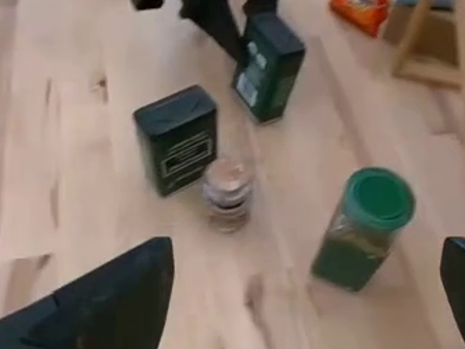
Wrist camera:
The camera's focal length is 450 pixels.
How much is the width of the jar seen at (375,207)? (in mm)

41

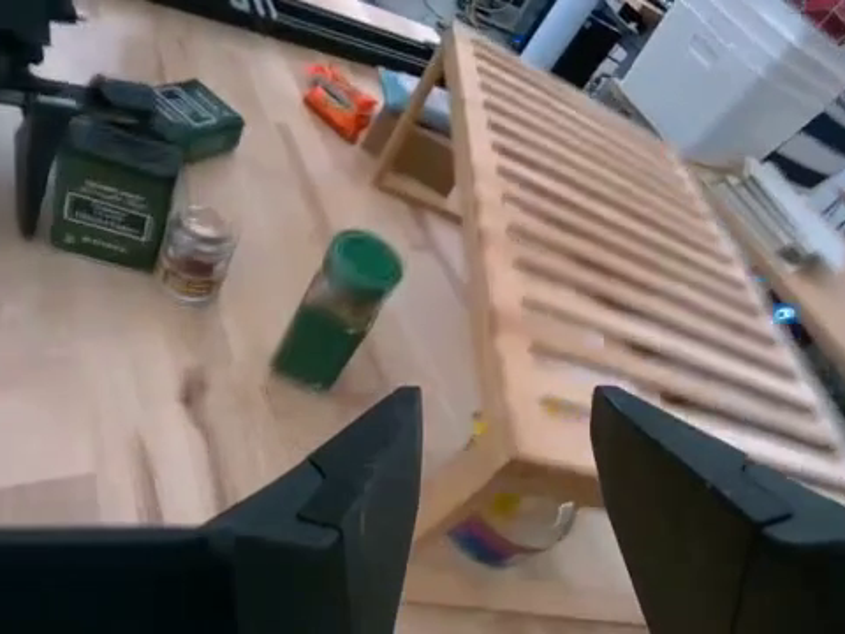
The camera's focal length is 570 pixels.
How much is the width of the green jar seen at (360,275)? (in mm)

41

